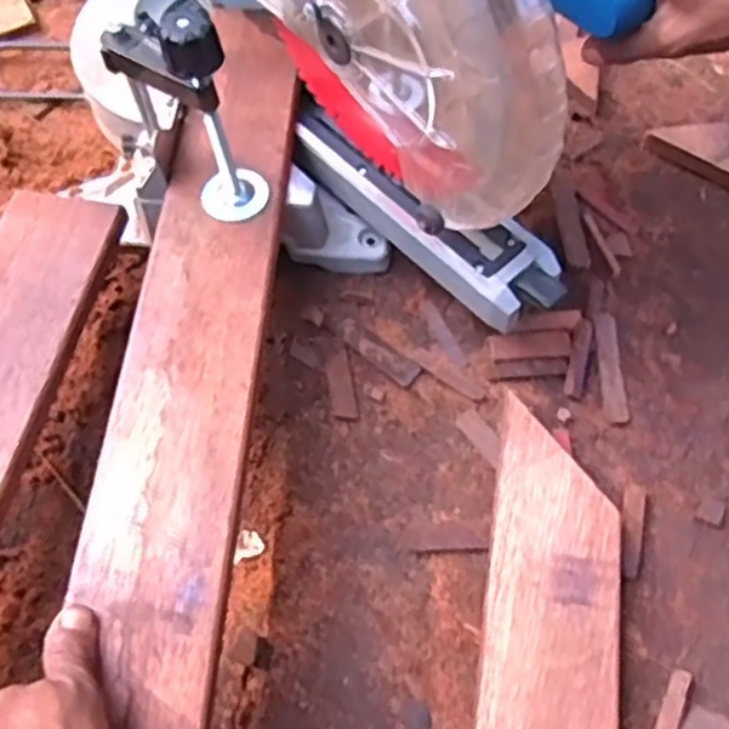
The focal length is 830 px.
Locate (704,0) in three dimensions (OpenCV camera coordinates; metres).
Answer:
(0.180, -0.192, 0.408)

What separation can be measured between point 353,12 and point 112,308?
318 mm

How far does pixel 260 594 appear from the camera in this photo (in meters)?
0.590

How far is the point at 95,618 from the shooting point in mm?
485

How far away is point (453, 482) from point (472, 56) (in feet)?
1.028

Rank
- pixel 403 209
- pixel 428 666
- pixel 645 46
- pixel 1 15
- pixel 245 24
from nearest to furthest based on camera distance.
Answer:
pixel 645 46 → pixel 428 666 → pixel 403 209 → pixel 245 24 → pixel 1 15

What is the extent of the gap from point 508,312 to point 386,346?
0.377 feet

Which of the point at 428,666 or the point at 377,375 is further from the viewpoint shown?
the point at 377,375

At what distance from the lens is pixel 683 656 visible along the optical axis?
0.559 m

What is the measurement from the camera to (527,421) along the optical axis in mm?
614

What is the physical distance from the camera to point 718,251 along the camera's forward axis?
0.694 meters

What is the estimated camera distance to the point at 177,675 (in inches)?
18.63

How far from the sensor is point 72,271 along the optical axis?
0.613 m

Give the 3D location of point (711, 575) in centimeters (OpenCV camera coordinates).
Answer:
(24.4, 14.7, 58.5)

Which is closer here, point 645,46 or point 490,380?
point 645,46

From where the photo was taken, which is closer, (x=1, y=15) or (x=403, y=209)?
(x=403, y=209)

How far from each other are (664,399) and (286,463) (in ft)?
0.969

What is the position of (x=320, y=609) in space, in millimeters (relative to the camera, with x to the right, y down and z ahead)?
(-28, 163, 585)

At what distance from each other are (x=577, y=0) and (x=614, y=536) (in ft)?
1.171

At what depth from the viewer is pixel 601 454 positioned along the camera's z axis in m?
0.629

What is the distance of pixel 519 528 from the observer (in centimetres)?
58.2

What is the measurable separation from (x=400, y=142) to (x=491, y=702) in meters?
0.363

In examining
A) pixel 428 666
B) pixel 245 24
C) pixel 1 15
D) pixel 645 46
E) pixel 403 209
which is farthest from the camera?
pixel 1 15
